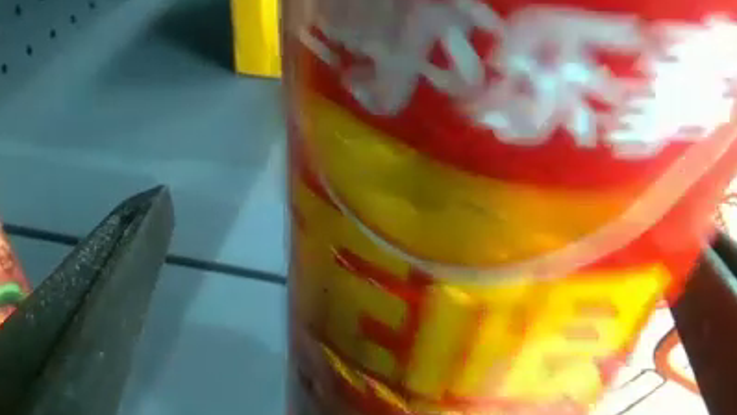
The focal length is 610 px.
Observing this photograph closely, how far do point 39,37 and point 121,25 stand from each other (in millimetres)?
68

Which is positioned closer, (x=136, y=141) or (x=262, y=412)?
(x=262, y=412)

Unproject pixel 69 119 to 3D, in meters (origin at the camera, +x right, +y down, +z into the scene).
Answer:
(-0.170, -0.050, 0.344)

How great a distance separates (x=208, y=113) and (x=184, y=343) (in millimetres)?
174

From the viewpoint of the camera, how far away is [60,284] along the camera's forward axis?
9.3 centimetres

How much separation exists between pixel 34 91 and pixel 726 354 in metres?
0.386

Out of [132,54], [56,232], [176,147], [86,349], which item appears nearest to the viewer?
[86,349]

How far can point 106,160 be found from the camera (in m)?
0.316

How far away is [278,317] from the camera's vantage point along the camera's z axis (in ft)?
0.778

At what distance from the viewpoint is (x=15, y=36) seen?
36.8 cm

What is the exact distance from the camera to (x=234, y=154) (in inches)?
12.94

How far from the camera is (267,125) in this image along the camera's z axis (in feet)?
1.158

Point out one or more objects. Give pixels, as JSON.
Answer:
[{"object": "can", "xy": [510, 278]}]

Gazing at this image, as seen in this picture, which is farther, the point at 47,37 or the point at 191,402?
the point at 47,37

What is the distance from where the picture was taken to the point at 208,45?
43.1cm

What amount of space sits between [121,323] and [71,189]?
222mm

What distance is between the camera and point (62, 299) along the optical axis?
8.9cm

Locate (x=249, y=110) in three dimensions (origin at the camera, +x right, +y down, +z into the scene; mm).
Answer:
(-71, -58, 364)
